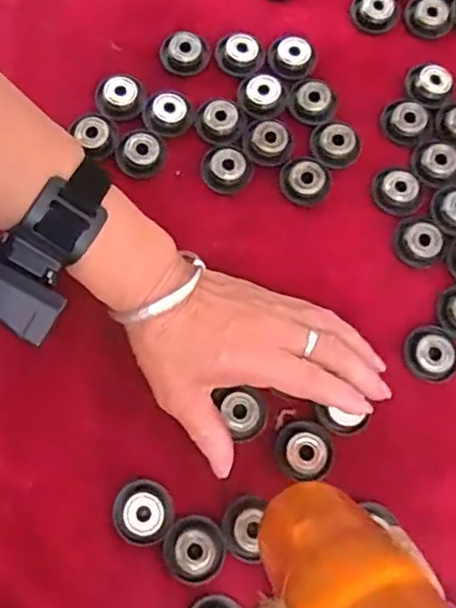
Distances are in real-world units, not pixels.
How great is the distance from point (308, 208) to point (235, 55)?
0.12 meters

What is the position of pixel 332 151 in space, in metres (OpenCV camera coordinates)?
(0.068, -0.101, 0.418)

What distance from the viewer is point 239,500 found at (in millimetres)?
375

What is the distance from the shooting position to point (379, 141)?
1.419 feet

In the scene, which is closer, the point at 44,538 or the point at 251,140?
the point at 44,538

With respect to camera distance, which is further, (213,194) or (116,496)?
(213,194)

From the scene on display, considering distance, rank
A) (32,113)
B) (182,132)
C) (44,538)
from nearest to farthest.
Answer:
(32,113)
(44,538)
(182,132)

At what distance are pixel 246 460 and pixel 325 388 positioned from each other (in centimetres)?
6.4

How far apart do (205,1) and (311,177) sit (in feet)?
0.52

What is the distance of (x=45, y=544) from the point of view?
36.3cm

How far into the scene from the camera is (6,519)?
36.1 centimetres

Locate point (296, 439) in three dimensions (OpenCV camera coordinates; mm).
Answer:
(38, 76, 379)

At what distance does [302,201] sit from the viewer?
1.361ft

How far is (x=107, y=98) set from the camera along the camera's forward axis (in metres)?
0.41

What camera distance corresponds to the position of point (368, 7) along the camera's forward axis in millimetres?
442

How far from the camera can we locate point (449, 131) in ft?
1.42

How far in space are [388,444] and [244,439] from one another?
0.09m

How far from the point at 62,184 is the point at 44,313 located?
0.07 m

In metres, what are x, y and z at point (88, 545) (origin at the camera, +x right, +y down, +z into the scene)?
(-0.078, 0.133, 0.365)

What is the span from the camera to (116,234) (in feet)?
1.12

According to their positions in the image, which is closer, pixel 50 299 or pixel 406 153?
pixel 50 299

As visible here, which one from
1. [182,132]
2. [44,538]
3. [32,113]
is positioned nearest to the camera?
[32,113]

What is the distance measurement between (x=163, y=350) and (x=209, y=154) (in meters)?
0.14
